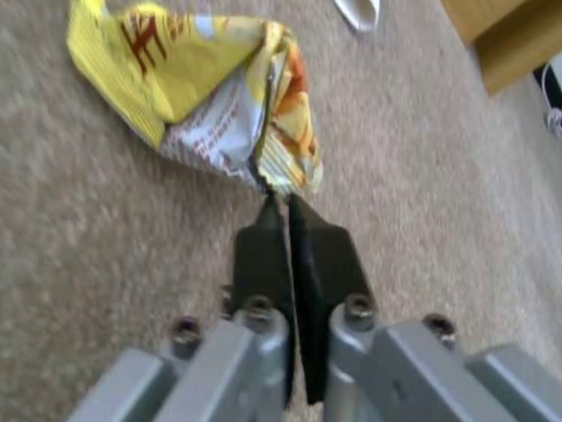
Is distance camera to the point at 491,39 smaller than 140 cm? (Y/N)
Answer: Y
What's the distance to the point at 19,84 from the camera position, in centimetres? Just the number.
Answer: 13
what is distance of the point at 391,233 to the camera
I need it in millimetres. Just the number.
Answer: 296
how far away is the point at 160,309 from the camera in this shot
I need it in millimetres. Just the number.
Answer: 148
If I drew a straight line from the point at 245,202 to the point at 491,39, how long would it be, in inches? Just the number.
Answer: 27
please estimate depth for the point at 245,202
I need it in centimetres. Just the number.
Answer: 19
